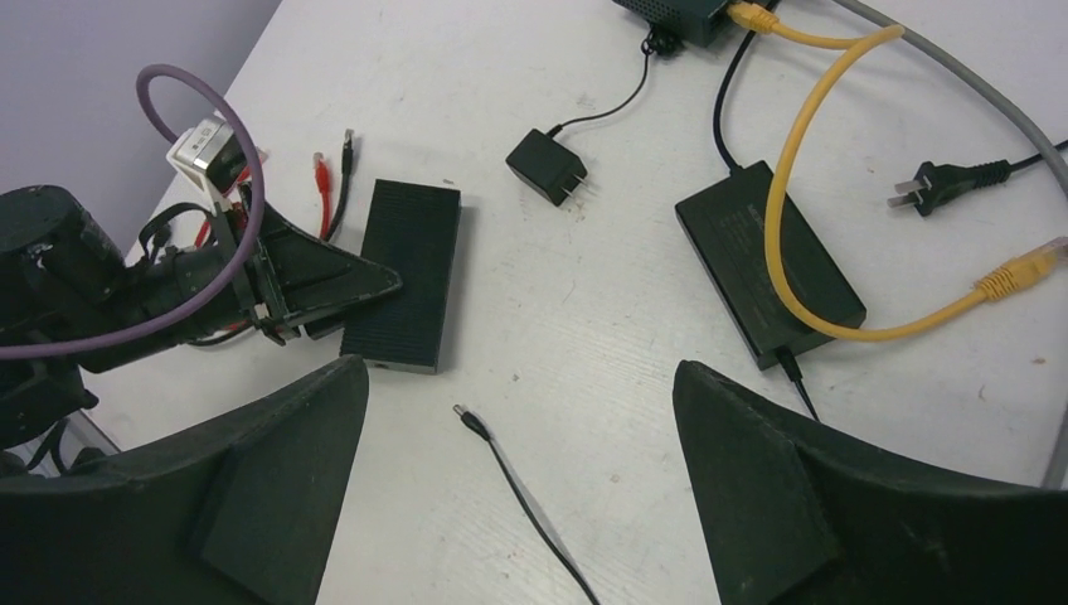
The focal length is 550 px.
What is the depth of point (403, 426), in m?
0.396
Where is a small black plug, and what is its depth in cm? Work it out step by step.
Position in the image: (547, 167)
Opposite edges: (519, 144), (574, 188)
Size in the image = sqrt((574 - 519)^2 + (188 - 144)^2) = 70 px
True size ≈ 5.3 cm
Depth = focal length * true size / size in the image = 550 * 5.3 / 70 = 41.6 cm
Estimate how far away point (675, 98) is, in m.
0.397
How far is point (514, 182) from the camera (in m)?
0.432
